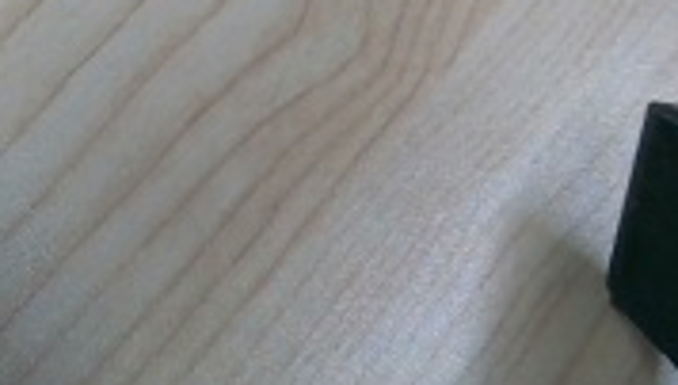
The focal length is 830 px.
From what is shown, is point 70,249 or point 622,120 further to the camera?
point 622,120

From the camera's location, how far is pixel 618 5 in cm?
12.3

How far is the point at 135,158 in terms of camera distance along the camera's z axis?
10.2 cm

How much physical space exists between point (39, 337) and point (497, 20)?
0.074 metres

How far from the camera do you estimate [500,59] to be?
0.117 meters

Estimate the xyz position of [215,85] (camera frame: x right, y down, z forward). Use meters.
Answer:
(-0.016, -0.014, 0.107)

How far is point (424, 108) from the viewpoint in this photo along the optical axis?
112 millimetres

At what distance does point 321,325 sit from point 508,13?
52mm

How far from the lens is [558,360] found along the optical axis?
0.103 meters

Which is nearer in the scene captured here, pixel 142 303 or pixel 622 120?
pixel 142 303

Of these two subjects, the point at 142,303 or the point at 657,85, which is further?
the point at 657,85

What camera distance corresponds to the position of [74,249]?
96mm

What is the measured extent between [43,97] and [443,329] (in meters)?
0.057

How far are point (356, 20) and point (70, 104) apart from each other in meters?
0.040

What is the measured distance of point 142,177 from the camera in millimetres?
101

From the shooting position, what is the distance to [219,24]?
111 mm

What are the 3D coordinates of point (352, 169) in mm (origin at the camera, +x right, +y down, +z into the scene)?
(1, -3, 107)

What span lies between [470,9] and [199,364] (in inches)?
2.40

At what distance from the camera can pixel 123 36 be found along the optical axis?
0.352 ft

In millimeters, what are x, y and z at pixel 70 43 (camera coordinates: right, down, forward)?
(-36, -20, 105)

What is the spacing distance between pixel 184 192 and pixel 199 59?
0.75 inches
